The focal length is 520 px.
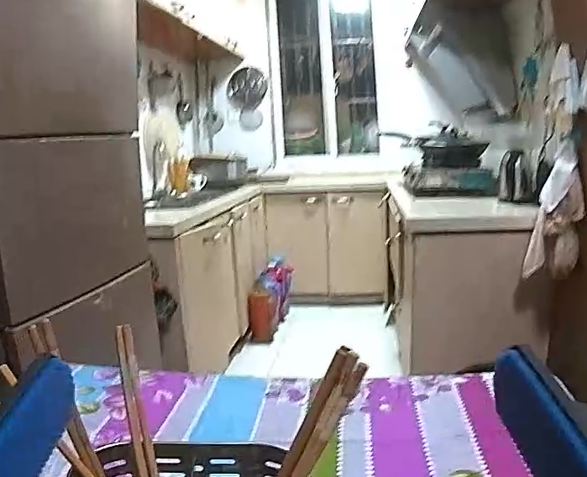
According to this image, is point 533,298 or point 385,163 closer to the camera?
point 533,298

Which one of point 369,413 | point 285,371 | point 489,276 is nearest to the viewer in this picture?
point 369,413

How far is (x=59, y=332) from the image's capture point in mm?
996

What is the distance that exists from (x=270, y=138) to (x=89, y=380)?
3.029 meters

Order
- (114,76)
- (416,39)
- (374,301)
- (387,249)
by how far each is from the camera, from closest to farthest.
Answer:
1. (114,76)
2. (416,39)
3. (387,249)
4. (374,301)

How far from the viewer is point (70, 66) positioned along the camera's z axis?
1.021 metres

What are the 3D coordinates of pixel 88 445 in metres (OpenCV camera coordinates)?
(-0.139, 0.143, 0.313)

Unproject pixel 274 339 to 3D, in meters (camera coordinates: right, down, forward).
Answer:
(-0.106, 0.562, 2.828)

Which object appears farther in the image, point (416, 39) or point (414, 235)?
point (416, 39)

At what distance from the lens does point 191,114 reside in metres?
3.459

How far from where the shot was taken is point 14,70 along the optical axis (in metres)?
0.846

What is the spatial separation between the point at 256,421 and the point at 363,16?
347.3 centimetres

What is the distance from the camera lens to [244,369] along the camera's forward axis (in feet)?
8.101

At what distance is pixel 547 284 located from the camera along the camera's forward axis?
164.6 centimetres

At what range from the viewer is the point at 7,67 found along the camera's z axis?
0.825 metres

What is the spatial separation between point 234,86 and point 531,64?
7.318 feet

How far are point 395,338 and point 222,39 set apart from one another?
2.010 meters

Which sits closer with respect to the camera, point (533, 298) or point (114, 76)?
point (114, 76)

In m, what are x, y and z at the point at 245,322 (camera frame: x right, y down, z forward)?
(-0.256, 0.454, 2.742)

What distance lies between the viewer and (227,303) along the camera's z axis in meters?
2.433

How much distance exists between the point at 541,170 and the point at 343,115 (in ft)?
6.827

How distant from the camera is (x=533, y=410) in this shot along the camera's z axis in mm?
98

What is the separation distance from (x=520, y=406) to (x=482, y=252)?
1652 millimetres
